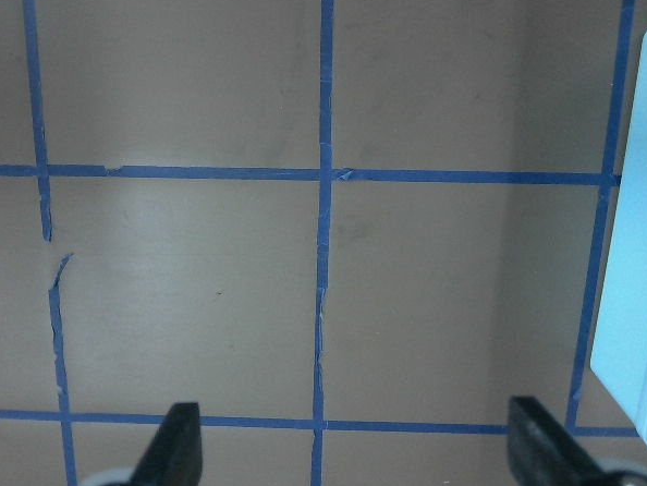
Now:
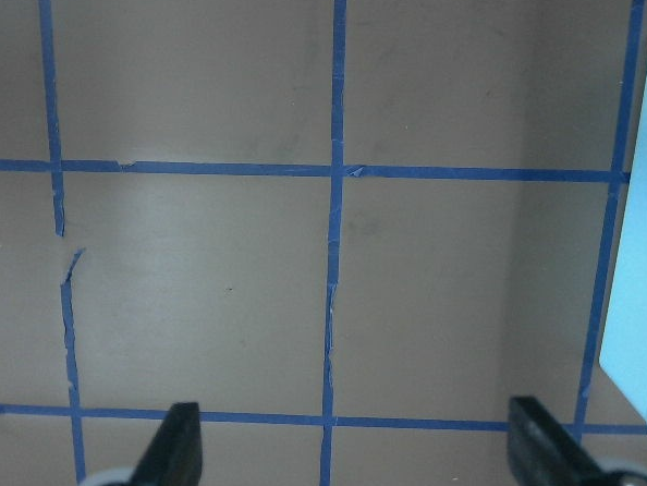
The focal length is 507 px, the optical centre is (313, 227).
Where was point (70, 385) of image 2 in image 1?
[59, 390]
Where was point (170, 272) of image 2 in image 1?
[158, 277]
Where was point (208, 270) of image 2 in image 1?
[197, 275]
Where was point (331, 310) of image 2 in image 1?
[321, 314]
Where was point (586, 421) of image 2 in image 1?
[577, 423]
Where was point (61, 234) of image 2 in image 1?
[48, 239]
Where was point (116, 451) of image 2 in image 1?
[106, 456]
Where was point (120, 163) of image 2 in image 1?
[107, 168]
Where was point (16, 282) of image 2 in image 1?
[4, 288]
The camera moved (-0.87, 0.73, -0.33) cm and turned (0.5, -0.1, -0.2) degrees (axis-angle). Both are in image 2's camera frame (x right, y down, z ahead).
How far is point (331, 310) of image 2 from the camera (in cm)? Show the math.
Same point in image 1: (321, 314)
Lens distortion: small
Corrected for the turn = (321, 314) rotated by (-0.5, 0.1, 0.2) degrees = (322, 319)
Disparity in x = 322 − 331 = -9 px, too small to triangulate
Depth by eye ≈ 46.3 cm
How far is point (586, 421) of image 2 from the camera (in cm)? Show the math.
Same point in image 1: (577, 423)
Lens distortion: small
Corrected for the turn = (577, 423) rotated by (-0.5, 0.1, 0.2) degrees = (578, 429)
Disparity in x = 578 − 586 = -8 px, too small to triangulate
Depth by eye ≈ 47.7 cm
